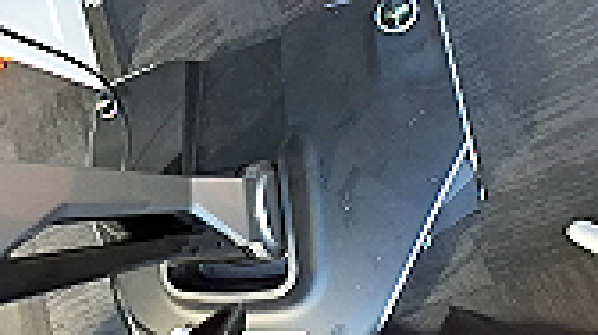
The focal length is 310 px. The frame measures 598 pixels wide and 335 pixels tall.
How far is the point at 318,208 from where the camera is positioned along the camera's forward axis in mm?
421

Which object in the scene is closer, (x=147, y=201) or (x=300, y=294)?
(x=147, y=201)

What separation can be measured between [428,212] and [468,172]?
0.07 m

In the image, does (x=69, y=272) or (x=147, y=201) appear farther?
(x=147, y=201)

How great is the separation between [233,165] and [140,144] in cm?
19.3

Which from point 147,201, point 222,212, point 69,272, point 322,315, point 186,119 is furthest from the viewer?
point 186,119

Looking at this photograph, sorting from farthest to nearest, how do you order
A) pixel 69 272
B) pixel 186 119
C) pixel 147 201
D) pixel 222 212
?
pixel 186 119 > pixel 222 212 > pixel 147 201 > pixel 69 272

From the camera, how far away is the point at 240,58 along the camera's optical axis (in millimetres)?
578

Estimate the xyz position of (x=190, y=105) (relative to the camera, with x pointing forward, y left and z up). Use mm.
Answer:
(561, 181, 118)

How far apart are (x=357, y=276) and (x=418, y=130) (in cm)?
19.9

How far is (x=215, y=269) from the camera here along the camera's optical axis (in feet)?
1.63

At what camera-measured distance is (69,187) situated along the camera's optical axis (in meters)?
0.18

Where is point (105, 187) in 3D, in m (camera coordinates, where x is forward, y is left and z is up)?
(0.206, 0.124, -0.011)

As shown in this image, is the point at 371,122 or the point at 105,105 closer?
the point at 371,122

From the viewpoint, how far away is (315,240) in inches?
16.27

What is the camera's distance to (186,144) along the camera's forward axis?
0.54 metres

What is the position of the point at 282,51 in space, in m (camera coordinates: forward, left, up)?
(0.496, 0.012, 0.189)

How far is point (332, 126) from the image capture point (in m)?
0.44

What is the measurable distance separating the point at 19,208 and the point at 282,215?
278 millimetres

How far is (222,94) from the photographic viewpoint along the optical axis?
568 mm

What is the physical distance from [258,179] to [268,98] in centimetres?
20.2

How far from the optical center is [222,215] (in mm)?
319
